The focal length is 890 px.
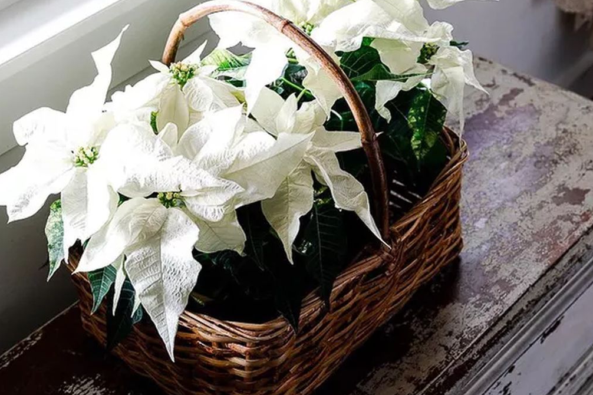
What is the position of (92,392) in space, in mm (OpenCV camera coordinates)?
(-203, 194, 882)

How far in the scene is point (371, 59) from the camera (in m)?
0.76

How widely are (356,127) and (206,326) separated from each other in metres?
0.22

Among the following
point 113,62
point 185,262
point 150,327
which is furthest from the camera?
point 113,62

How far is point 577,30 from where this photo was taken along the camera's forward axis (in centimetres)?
179

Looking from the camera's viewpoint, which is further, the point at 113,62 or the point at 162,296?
the point at 113,62

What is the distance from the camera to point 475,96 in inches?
46.6

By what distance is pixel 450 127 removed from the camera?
3.72 feet

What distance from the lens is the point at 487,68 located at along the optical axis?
4.04ft

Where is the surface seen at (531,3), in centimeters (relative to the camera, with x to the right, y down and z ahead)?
(42, -34, 158)

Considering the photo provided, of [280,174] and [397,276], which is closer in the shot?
[280,174]

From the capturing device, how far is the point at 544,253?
3.16ft

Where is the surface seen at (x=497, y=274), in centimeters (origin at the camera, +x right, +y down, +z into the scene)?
(21, 8, 95)

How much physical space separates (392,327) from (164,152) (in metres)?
0.37

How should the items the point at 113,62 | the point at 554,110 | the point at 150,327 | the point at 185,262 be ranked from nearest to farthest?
the point at 185,262
the point at 150,327
the point at 113,62
the point at 554,110

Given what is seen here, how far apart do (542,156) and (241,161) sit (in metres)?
0.55

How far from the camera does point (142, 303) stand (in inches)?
25.2

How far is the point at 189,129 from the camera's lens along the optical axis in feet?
2.21

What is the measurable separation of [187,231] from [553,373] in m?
0.67

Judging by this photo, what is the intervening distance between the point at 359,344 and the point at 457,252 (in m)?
0.16

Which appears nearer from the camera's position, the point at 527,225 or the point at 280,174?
the point at 280,174

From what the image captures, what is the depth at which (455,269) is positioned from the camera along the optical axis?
0.96 m

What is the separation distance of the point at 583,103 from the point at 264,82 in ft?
1.98
